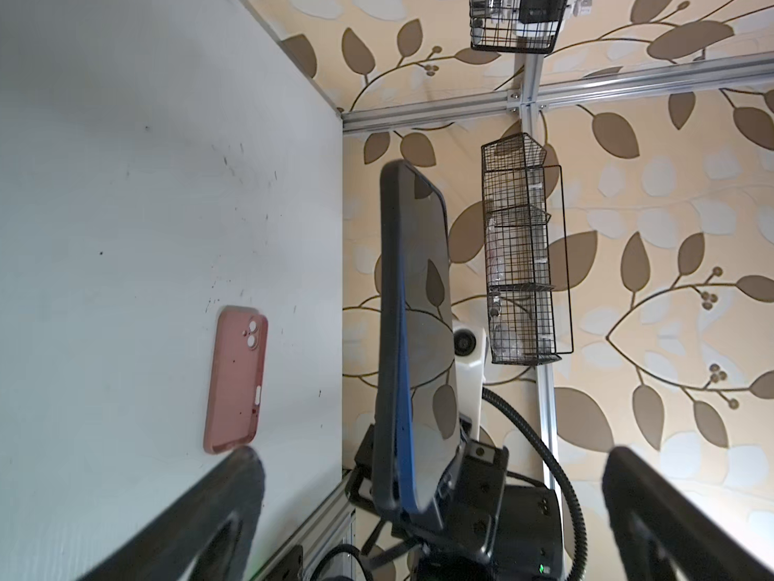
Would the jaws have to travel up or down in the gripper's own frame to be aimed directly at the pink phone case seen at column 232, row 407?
down

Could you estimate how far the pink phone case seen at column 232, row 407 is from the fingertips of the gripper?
roughly 41.8 centimetres

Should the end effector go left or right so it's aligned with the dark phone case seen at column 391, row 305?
left

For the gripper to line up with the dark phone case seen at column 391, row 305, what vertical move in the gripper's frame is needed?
0.6 centimetres up

